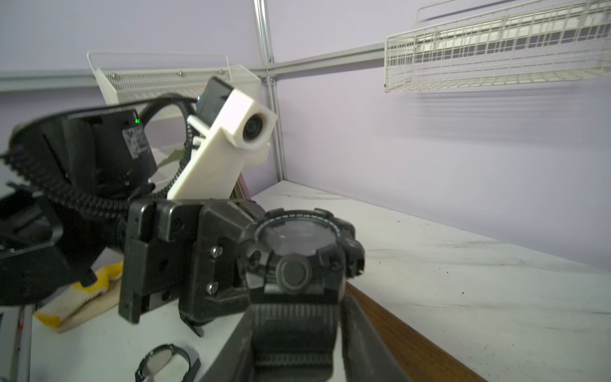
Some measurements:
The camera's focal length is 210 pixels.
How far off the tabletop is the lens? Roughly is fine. 33 centimeters.
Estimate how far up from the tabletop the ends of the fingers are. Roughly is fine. 25 centimeters.
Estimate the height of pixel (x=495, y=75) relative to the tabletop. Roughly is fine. 31 centimeters.
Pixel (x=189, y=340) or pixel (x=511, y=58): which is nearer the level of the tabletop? Pixel (x=189, y=340).
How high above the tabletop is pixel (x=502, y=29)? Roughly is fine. 38 centimeters.
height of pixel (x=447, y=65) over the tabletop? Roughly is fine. 34 centimeters.
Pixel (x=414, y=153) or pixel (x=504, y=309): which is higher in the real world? Pixel (x=414, y=153).
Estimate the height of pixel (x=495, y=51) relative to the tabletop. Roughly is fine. 35 centimeters.
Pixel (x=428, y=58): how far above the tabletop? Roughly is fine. 35 centimeters.
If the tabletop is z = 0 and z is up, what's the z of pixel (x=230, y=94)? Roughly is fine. 33 centimeters.
